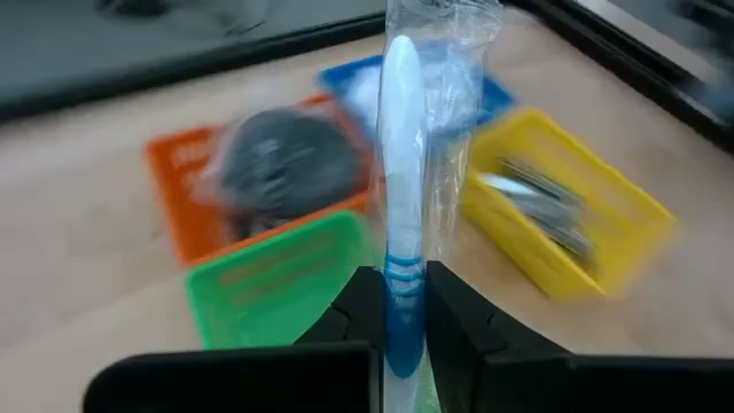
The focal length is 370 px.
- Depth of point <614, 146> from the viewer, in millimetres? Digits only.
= 425
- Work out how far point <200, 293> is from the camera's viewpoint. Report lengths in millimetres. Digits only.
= 231
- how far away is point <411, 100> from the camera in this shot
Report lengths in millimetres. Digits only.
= 109
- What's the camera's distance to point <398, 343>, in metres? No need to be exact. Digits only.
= 0.09
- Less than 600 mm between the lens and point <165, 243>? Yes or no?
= yes
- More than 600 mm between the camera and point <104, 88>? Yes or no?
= no
